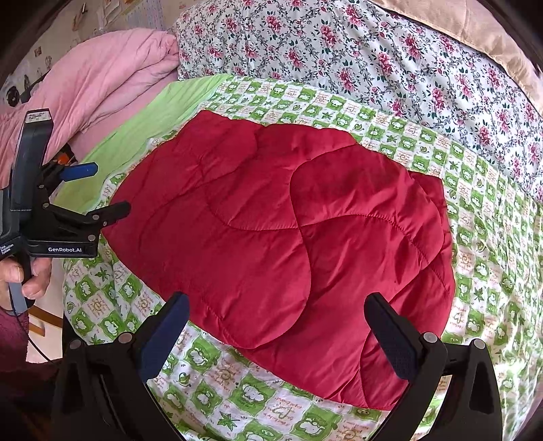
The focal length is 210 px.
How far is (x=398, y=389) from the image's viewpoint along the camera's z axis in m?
0.115

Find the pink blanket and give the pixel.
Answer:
(112, 75)

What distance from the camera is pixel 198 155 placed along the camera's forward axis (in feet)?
0.884

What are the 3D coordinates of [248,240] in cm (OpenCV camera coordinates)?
(-2.4, 0.7, 18.5)

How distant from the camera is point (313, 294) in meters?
0.162

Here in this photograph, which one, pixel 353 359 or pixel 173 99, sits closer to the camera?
pixel 353 359

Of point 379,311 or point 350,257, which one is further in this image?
point 350,257

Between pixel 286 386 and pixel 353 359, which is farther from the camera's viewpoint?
pixel 286 386

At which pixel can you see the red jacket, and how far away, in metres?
[285,244], 0.181 metres

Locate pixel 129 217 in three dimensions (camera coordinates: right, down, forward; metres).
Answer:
(-0.198, -0.019, 0.234)

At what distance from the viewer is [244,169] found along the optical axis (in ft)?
0.772

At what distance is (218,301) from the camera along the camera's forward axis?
0.169m

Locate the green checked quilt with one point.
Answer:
(482, 271)

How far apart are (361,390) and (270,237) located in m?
0.161

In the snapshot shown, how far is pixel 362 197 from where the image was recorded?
19.7cm

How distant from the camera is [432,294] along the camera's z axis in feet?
0.488

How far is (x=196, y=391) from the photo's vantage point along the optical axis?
0.190 m

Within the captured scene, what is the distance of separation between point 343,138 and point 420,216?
147mm

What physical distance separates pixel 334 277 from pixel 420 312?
0.092 metres

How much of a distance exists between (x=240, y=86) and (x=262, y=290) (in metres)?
0.601
